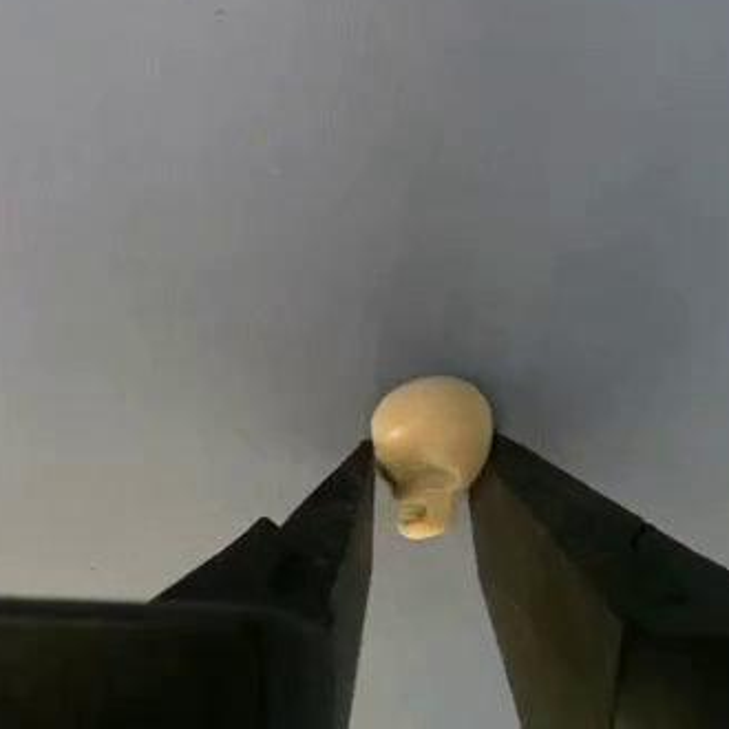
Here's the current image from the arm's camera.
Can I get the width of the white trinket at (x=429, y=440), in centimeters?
Measured across, the white trinket at (x=429, y=440) comes to 1.5cm.
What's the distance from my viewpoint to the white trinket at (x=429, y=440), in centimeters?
The white trinket at (x=429, y=440) has a depth from the camera of 9.3cm.
